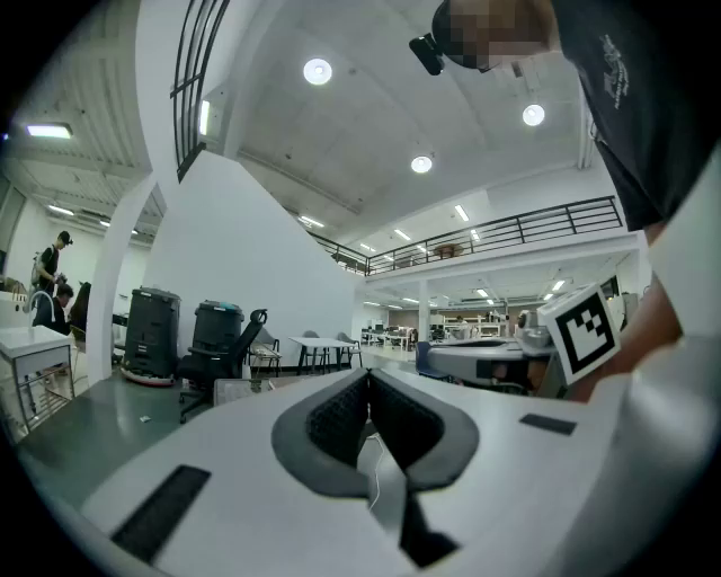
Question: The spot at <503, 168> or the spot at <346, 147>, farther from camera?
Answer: The spot at <346, 147> is the farther one.

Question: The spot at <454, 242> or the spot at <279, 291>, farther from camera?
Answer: The spot at <454, 242> is the farther one.

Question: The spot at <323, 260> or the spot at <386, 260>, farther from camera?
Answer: The spot at <386, 260> is the farther one.

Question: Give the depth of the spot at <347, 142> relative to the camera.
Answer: Roughly 4.13 meters from the viewpoint.

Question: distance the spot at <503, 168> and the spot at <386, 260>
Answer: About 4.89 meters, straight-line.

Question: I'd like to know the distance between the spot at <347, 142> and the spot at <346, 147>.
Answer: They're about 0.16 meters apart.

